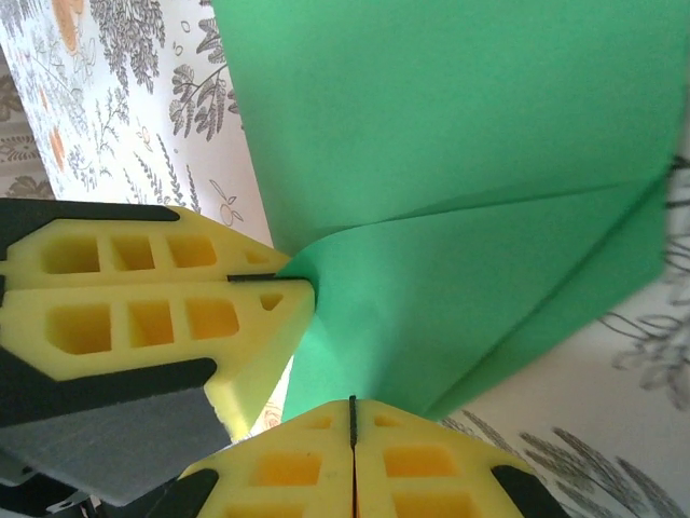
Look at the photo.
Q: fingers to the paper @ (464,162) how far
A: approx. 0.060 metres
